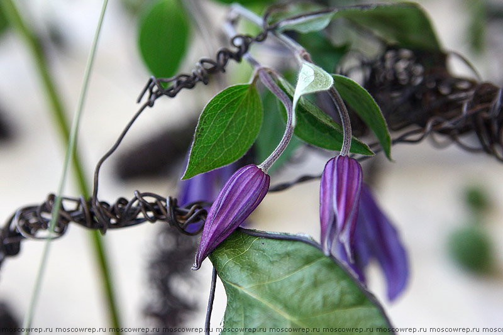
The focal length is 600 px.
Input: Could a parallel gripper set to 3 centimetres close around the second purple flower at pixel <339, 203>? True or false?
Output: true
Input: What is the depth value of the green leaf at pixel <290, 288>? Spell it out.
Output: twenty-one centimetres
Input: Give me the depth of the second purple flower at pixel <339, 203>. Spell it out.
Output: twenty-one centimetres
